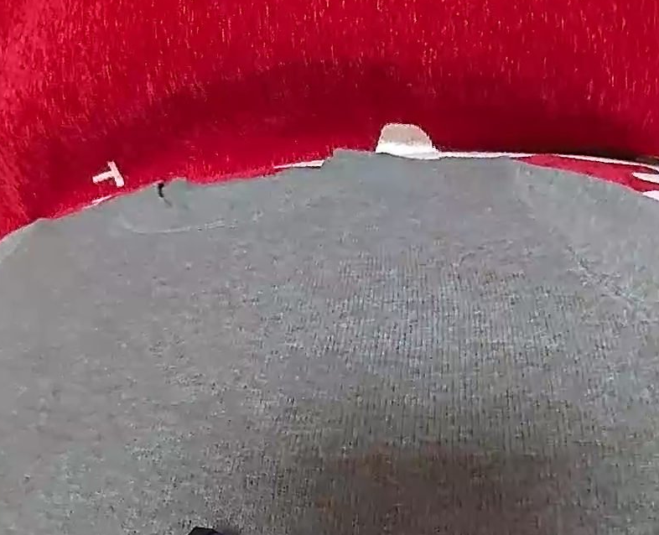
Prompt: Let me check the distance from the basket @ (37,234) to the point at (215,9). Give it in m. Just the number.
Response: No basket in this image.

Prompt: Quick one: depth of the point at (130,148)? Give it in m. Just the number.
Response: 0.396

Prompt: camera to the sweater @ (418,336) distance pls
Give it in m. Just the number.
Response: 0.158

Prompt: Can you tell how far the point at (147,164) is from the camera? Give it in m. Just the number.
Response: 0.406

